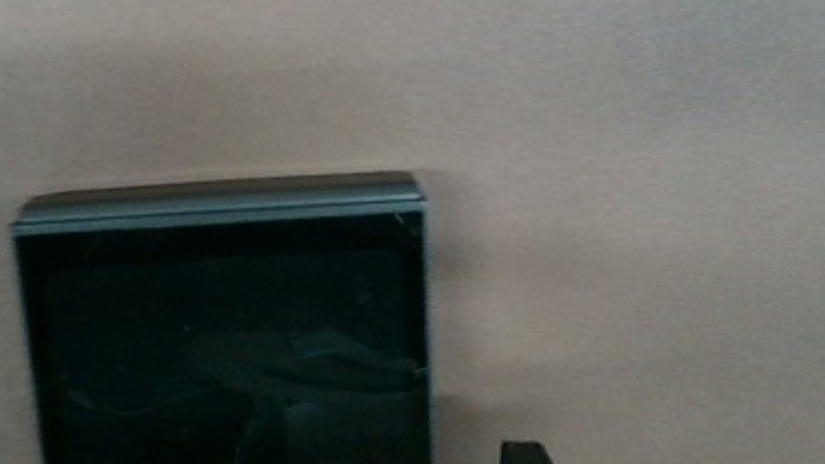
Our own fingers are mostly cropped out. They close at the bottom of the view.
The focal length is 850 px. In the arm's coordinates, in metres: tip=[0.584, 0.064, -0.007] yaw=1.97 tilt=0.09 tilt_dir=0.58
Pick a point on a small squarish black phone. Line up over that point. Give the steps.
Small squarish black phone: at (228, 406)
Spot straight below the gripper: (253, 461)
Error right in the image ≈ -0.003 m
Error up in the image ≈ 0.018 m
Image right, in the arm's axes = (cos(yaw), sin(yaw)) = (cos(1.97), sin(1.97)) = (-0.389, 0.921)
Image up, in the arm's axes = (-sin(yaw), cos(yaw)) = (-0.921, -0.389)
Move = error right · image right + error up · image up = -0.003 · (-0.389, 0.921) + 0.018 · (-0.921, -0.389) = (-0.015, -0.010) m
New position = tip + move = (0.584, 0.064) + (-0.015, -0.010) = (0.569, 0.054) m
Distance to move = √((-0.015)² + (-0.010)²) = 0.018 m
Lined up to begin with (within 0.02 m)? 0.018 < 0.02, so yes
